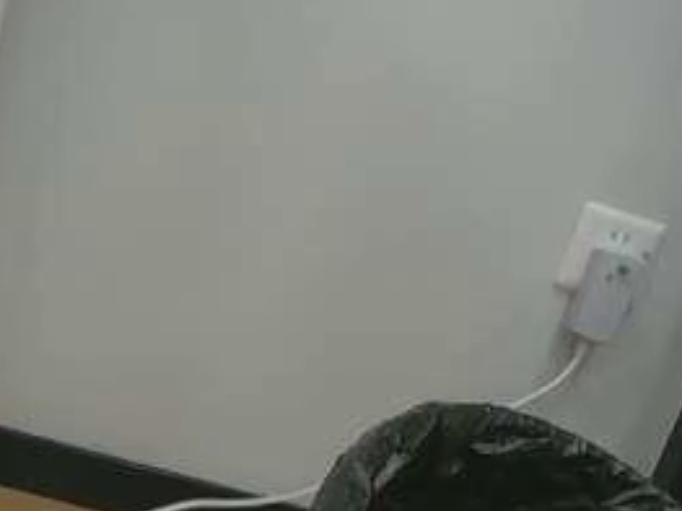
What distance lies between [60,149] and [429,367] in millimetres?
409

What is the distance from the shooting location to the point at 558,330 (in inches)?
40.27

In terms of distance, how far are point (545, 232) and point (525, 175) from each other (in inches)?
2.33

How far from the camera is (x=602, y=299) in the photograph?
0.987 metres

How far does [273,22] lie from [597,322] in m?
0.411

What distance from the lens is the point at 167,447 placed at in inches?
39.36

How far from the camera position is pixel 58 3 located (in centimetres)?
91.0

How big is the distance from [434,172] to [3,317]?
0.430 metres

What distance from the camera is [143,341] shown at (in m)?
0.977

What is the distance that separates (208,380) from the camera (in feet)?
3.255

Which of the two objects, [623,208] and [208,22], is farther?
[623,208]

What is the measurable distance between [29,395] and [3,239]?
155mm

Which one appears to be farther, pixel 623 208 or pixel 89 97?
pixel 623 208

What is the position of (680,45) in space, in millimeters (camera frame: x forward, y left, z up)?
(984, -308, 189)

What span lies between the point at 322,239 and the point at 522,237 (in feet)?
0.628

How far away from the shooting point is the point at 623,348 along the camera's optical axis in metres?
1.036

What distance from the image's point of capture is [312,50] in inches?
37.22

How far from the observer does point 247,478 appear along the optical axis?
3.332 feet

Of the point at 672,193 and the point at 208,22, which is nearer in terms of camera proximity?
the point at 208,22

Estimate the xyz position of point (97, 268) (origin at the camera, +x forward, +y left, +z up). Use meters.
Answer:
(0.958, 0.231, -0.013)

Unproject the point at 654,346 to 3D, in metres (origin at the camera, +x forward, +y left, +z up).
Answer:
(1.039, -0.311, -0.093)
